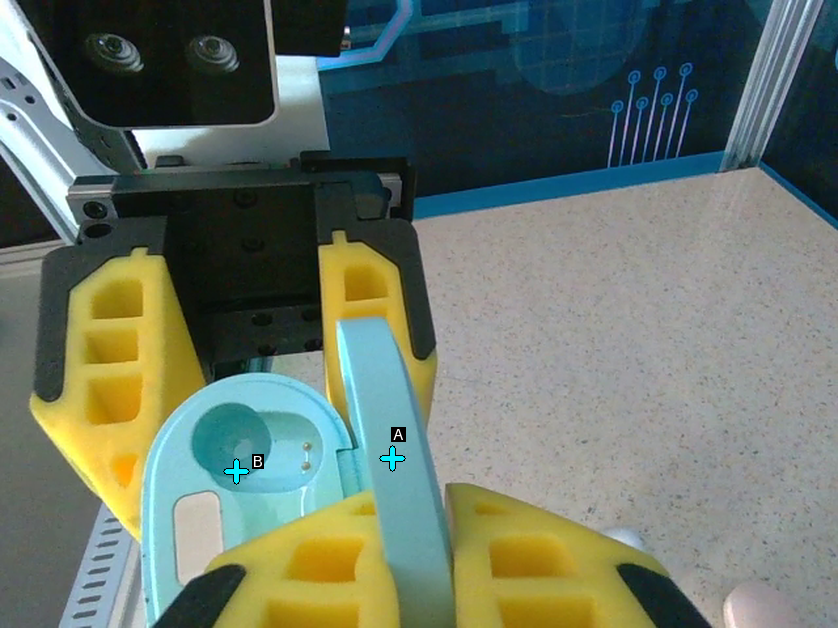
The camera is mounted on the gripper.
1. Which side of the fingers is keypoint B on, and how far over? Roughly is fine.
4 cm left
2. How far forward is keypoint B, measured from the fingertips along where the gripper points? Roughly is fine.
approx. 1 cm
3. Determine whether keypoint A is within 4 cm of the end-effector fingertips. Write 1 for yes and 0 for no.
1
